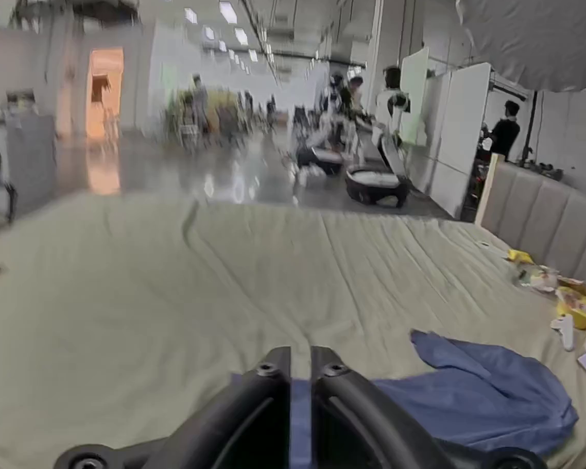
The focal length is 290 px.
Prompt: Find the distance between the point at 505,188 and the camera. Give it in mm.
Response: Its depth is about 1128 mm.

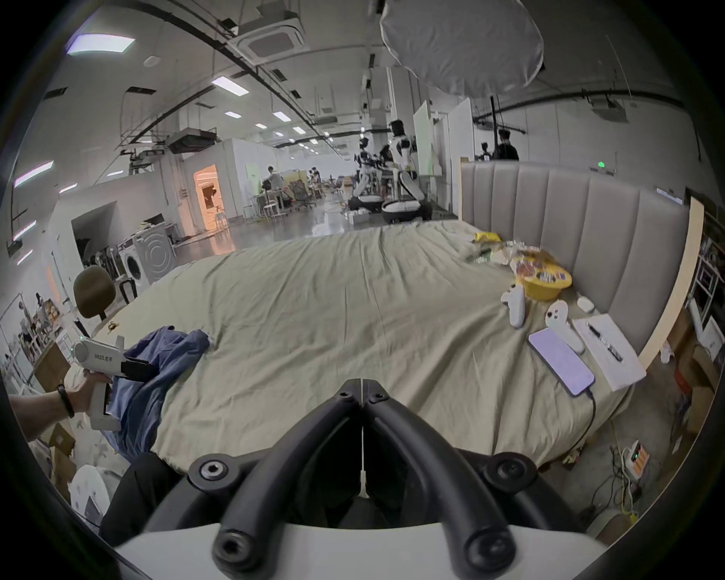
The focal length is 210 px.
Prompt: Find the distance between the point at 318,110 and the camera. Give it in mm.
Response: Its depth is about 5797 mm.

